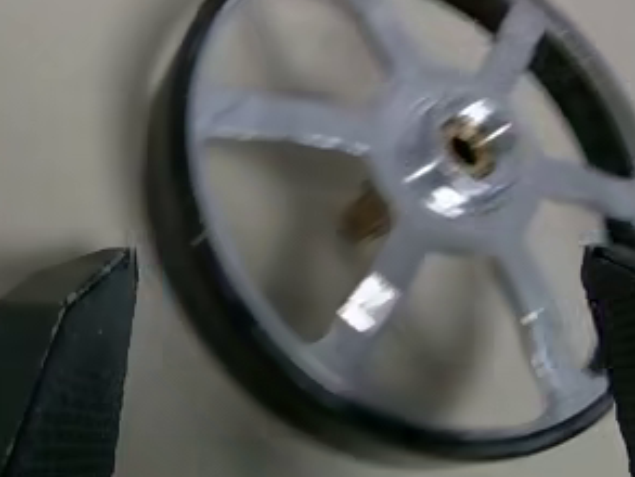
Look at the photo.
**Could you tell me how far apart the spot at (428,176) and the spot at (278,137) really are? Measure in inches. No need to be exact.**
Looks like 1 inch.

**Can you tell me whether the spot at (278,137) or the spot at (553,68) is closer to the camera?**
The nearer one is the spot at (278,137).

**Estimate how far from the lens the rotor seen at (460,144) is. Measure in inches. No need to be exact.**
The depth is 5 inches.

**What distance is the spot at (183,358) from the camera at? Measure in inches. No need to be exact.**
About 5 inches.

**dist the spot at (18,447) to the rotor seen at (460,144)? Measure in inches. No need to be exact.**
~4 inches

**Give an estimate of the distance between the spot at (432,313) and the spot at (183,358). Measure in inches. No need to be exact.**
About 2 inches.

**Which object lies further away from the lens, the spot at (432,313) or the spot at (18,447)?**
The farther one is the spot at (432,313).

